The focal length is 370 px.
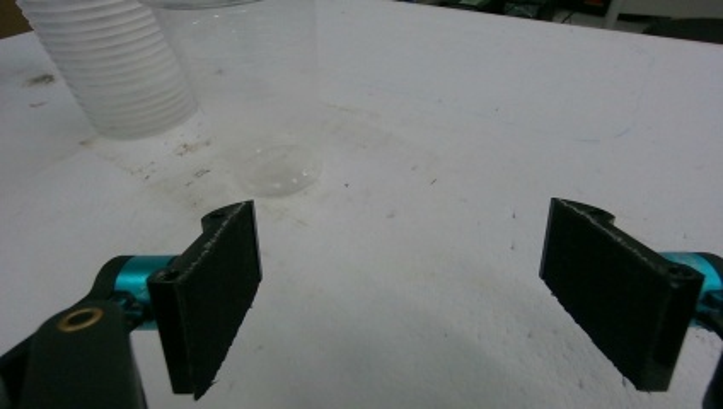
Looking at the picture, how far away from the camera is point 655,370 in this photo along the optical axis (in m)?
0.066

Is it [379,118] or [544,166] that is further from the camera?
[379,118]

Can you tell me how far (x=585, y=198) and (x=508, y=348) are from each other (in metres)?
0.092

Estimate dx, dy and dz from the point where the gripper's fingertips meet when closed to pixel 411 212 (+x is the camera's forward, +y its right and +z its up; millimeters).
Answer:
(60, 15, 5)

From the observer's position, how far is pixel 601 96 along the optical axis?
24.5 centimetres

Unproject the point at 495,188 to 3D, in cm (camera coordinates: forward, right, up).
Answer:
(18.2, 6.7, 0.9)

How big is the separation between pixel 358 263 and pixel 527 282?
66 mm

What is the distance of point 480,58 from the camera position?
0.988 feet

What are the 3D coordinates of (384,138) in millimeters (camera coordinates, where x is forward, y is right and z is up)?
(220, 15, 40)

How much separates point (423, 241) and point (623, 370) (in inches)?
3.65

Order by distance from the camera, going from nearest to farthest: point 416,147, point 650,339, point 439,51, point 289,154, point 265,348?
1. point 650,339
2. point 265,348
3. point 289,154
4. point 416,147
5. point 439,51

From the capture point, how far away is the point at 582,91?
252 millimetres

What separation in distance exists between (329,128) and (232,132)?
77 millimetres

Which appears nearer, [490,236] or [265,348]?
[265,348]

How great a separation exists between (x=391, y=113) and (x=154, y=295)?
0.201 m

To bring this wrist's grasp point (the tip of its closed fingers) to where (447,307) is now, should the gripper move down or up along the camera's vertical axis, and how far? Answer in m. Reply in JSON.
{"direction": "down", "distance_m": 0.029}

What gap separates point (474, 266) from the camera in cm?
14.7

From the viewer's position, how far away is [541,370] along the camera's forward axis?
4.57 inches

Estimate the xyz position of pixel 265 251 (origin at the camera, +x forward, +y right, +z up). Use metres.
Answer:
(0.160, -0.041, -0.020)

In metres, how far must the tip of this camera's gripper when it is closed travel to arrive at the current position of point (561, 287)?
0.048

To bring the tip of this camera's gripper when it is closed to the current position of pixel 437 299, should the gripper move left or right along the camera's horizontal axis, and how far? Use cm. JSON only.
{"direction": "right", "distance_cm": 2.0}

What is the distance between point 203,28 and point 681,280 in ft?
0.503

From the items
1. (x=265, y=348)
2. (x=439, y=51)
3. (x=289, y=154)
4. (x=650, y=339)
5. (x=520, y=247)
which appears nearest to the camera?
(x=650, y=339)

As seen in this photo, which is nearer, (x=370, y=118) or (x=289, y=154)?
(x=289, y=154)

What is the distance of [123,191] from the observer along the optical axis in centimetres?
19.6

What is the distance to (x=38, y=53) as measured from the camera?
1.228ft

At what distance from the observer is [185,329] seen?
0.064 m
